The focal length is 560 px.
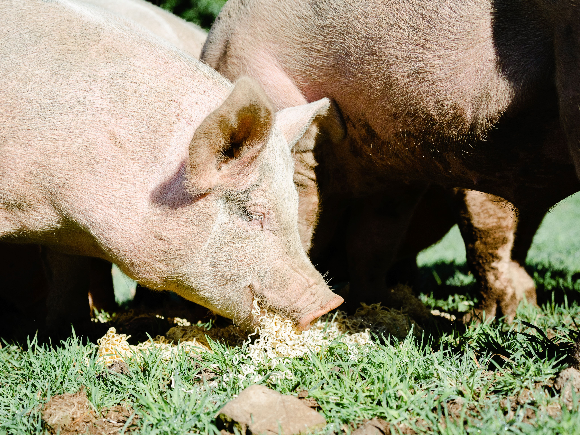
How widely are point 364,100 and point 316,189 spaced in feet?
2.44

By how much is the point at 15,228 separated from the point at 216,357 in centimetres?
121

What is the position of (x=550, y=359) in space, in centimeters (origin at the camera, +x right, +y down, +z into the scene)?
(118, 65, 257)

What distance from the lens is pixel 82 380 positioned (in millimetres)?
2659

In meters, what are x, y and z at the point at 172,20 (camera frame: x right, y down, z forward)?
(-1.04, -1.74, 4.90)

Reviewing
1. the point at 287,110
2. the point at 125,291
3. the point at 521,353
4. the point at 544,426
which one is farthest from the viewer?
the point at 125,291

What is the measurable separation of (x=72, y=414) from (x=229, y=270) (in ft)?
3.33

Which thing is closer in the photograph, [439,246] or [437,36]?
[437,36]

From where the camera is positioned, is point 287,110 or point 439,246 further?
point 439,246

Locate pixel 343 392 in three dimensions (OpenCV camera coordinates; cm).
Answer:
(23, 75, 239)

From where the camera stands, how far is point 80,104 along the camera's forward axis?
270cm

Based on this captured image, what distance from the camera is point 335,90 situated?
3287 mm

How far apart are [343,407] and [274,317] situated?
80cm

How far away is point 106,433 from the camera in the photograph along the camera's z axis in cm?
227

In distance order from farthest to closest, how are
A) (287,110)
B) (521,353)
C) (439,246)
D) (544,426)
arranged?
(439,246) > (287,110) > (521,353) > (544,426)

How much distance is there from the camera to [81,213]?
2.70 metres

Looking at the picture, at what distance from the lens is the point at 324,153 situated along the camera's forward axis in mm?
3672

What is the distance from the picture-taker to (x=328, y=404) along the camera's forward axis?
7.64 ft

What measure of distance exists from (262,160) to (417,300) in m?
1.86

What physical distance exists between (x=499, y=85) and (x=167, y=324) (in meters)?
2.51

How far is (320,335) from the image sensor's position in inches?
124

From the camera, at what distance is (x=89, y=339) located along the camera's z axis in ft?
11.0

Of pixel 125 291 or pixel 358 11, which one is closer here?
pixel 358 11
